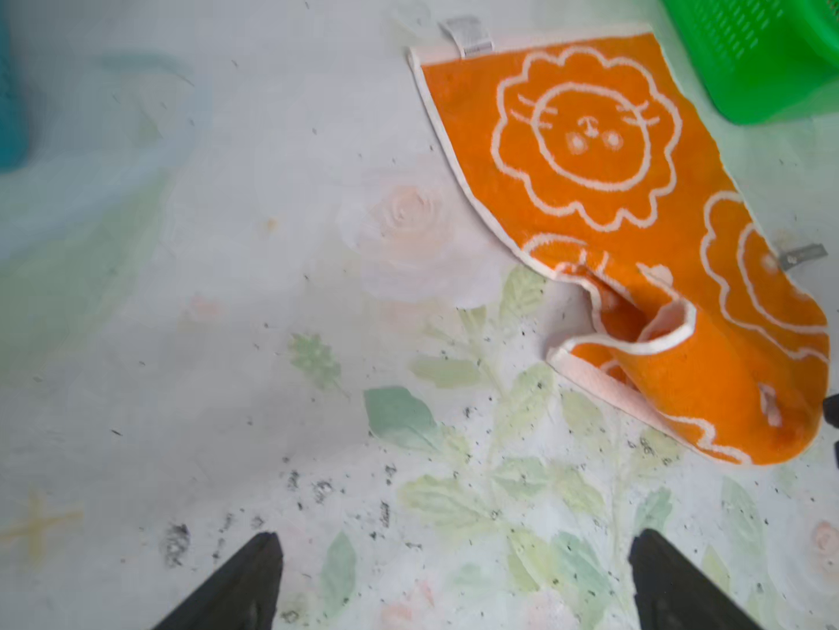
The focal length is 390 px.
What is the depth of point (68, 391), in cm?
19.5
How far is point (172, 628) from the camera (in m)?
0.066
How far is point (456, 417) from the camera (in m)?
0.238
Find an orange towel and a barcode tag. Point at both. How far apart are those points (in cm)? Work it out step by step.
Orange towel: pixel (581, 150), depth ≈ 30.9 cm
Barcode tag: pixel (466, 27), depth ≈ 31.4 cm
Gap in the image plane ≈ 13.2 cm
Depth gap = 31.4 − 30.9 = 0.5 cm
Total distance = √(gap in the image plane² + depth gap²) = √(13.2² + 0.5²) = 13.2 cm
